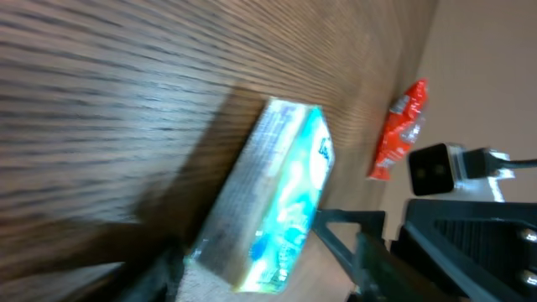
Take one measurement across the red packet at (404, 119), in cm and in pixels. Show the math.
Physical size ≈ 17.3 cm
Opposite edges: (382, 180), (420, 80)
Size in the image = √((420 − 382)² + (180 − 80)²) = 107 px
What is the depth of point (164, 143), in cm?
8.3
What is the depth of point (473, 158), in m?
0.208
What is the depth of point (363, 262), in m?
0.088
